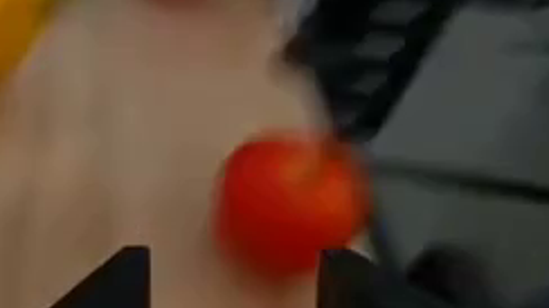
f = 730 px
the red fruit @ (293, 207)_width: 76 mm
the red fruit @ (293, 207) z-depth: 359 mm
